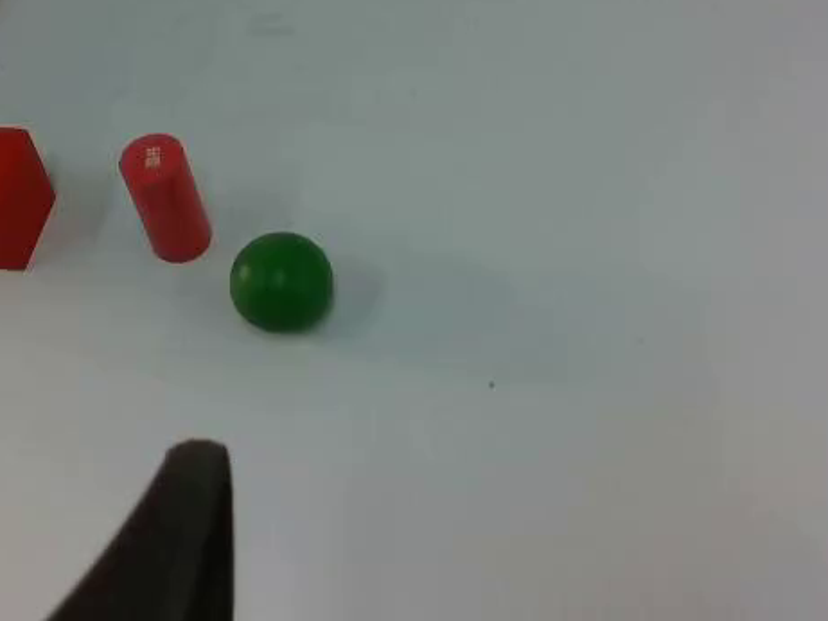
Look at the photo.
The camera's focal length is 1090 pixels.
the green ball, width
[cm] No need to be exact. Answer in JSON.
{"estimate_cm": 4}

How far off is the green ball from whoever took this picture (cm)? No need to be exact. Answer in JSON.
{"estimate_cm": 45}

